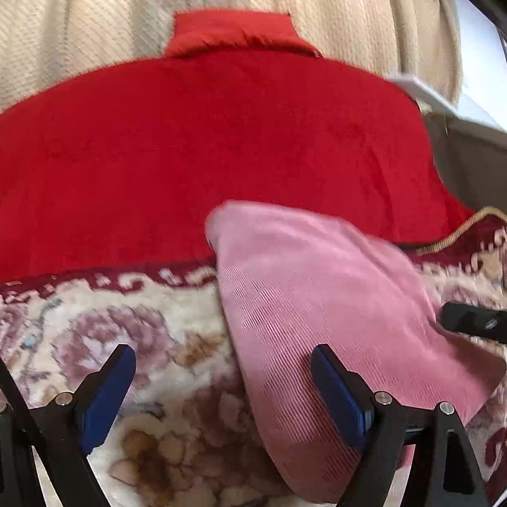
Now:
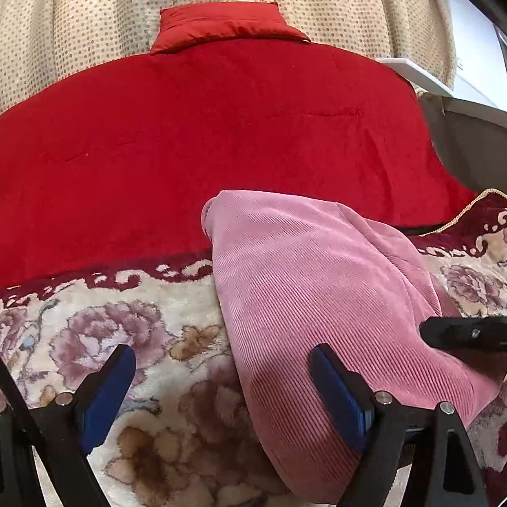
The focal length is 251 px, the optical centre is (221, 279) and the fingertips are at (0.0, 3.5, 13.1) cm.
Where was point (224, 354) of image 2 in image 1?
[227, 362]
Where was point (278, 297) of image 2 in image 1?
[282, 307]
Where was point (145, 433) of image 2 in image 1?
[150, 436]
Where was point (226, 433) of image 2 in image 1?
[229, 438]
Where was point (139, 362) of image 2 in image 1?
[142, 366]
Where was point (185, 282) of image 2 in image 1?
[188, 289]
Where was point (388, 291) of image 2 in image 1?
[386, 305]
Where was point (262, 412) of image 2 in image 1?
[266, 415]
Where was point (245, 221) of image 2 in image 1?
[250, 235]
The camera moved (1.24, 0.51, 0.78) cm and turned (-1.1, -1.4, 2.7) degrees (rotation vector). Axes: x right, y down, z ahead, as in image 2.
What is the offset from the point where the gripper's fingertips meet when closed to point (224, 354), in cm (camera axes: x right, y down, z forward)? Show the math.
Match in image 1: (227, 362)
Lens distortion: small
Corrected for the turn = (227, 362) rotated by (1.1, 1.4, -2.7) degrees = (237, 356)
Shift in x = 237 - 224 = 13 px
Pixels from centre = 237 - 221 = 16 px
Depth = (focal length * move right - pixels from centre * move ahead) / shift = (251 * 1.24 - 16 * 0.78) / 13 = (311.24 - 12.48) / 13 = 298.76 / 13 = 23.0 cm
Right of the camera ~ 0.3 cm
Down from the camera ~ 7.1 cm
From the fingertips = (right, down, depth) - fingertips = (0.3, 7.1, 23.0) - (0.0, 3.5, 13.1) = (0.3, 3.6, 9.9) cm
Would closing now pinch that exact spot? no
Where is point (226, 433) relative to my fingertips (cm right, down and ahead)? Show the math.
Match in image 1: (229, 438)
Lens distortion: too large to triangulate
Depth ~ 16.0 cm
Right of the camera ~ 0.4 cm
Down from the camera ~ 11.4 cm
From the fingertips = (right, down, depth) - fingertips = (0.4, 11.4, 16.0) - (0.0, 3.5, 13.1) = (0.4, 7.9, 2.9) cm
Would closing now pinch that exact spot? no
